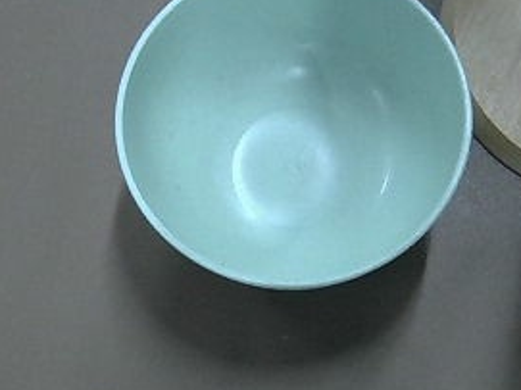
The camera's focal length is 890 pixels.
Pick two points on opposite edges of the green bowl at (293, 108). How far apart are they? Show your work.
Real size: about 13.2 cm
Edges: (116, 121), (470, 121)
Size in the image = 470 - 116 = 354 px
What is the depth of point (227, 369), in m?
0.372
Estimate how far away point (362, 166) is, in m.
0.374
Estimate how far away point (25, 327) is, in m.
0.380
